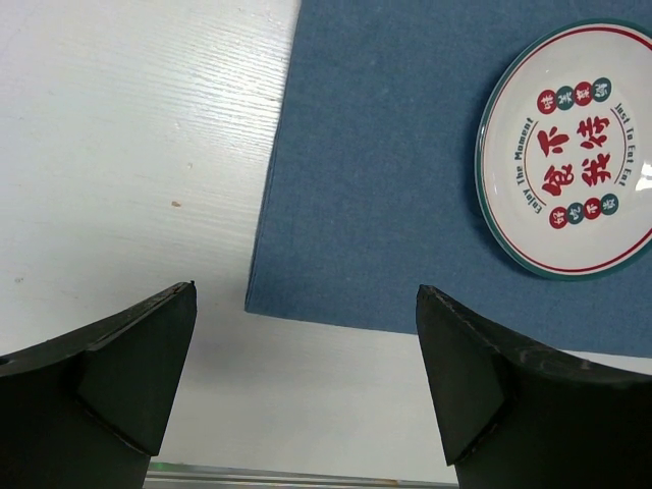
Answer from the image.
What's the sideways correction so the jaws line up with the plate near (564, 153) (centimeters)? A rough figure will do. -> 21 cm right
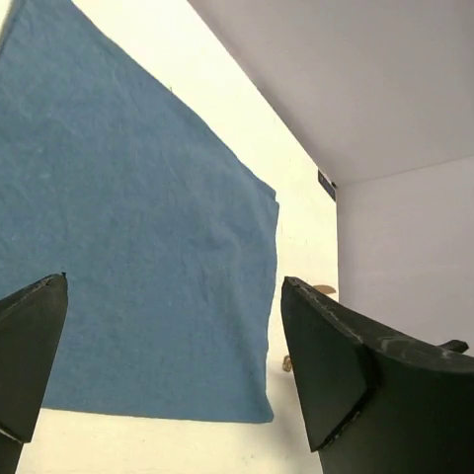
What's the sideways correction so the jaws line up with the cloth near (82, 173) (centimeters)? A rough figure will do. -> 9 cm left
